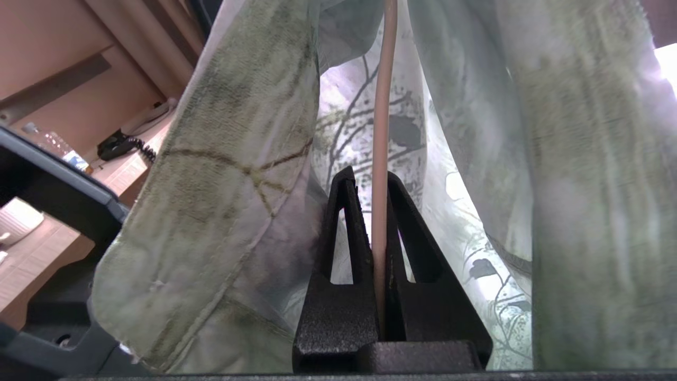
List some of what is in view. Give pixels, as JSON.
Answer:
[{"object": "wire hanger", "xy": [380, 133]}]

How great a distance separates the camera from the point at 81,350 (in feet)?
0.517

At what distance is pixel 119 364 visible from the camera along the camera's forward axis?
0.170m

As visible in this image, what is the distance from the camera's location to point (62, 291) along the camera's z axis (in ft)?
0.565

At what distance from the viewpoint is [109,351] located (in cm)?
16.7
